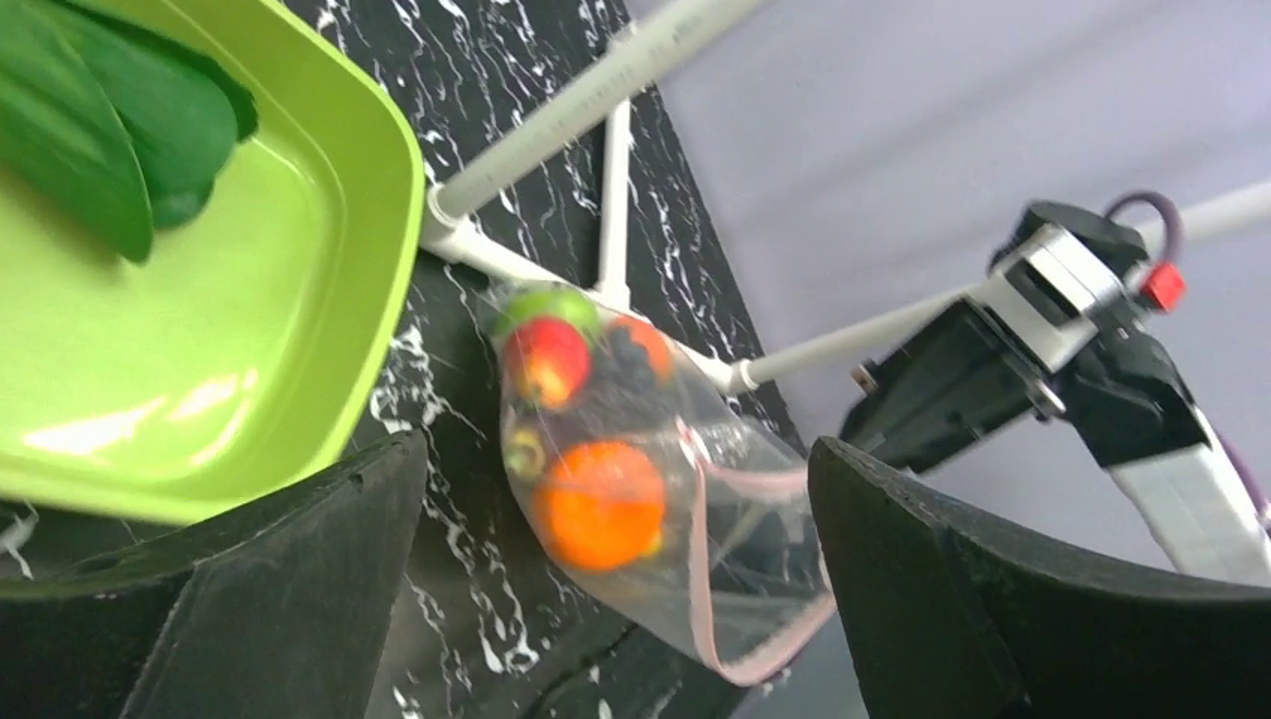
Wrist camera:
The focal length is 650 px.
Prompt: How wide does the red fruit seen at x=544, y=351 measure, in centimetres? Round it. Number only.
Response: 6

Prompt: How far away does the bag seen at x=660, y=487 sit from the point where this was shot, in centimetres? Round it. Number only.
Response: 37

